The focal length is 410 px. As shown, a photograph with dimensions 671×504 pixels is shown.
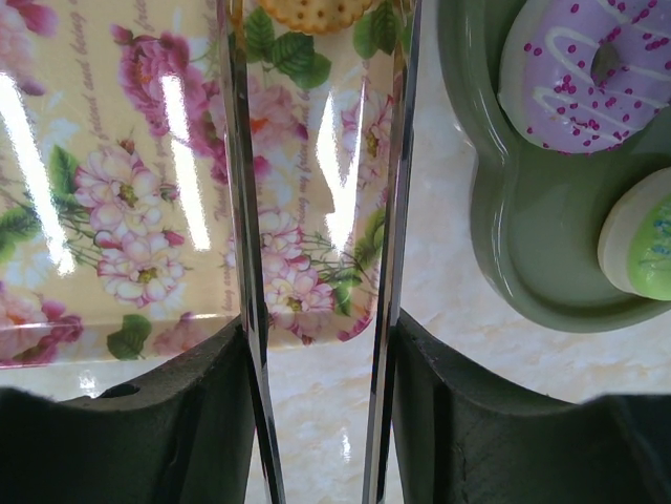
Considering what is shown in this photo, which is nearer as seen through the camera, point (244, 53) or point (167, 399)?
point (167, 399)

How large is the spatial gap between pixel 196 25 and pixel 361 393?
0.669 ft

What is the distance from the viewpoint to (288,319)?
20.6cm

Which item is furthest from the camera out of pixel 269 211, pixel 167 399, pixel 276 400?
pixel 276 400

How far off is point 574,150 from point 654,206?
0.06 m

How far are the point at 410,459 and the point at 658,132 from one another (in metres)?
0.19

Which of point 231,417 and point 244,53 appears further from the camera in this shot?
point 244,53

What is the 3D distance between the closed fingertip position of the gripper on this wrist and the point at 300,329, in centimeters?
5.9

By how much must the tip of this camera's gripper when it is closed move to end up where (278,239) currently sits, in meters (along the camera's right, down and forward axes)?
(-0.022, -0.027, 0.038)

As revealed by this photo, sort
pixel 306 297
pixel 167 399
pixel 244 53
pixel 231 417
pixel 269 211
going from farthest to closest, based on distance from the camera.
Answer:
pixel 306 297 → pixel 269 211 → pixel 244 53 → pixel 231 417 → pixel 167 399

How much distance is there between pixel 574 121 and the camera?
148mm

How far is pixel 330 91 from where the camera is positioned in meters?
0.16

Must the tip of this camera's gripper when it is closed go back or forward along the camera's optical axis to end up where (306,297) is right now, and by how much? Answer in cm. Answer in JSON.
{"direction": "forward", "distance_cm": 5.6}

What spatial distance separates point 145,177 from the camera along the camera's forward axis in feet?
0.54

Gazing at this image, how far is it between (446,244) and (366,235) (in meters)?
0.05

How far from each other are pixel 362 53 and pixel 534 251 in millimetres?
128

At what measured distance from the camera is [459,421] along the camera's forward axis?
0.206 feet

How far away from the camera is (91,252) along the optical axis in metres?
0.17

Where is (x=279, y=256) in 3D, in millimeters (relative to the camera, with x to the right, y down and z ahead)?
(-26, 1, 191)

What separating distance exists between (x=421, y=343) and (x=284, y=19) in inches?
4.56

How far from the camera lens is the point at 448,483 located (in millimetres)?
70

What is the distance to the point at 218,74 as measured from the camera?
0.15 metres

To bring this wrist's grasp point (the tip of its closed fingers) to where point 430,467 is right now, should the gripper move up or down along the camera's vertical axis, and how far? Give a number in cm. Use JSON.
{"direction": "down", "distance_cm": 2.2}

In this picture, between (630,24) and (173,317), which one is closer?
(630,24)

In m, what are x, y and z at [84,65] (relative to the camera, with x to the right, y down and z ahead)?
(-0.087, -0.066, 0.142)

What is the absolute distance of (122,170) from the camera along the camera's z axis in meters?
0.16

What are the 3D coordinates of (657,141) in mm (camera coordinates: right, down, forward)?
(151, -54, 191)
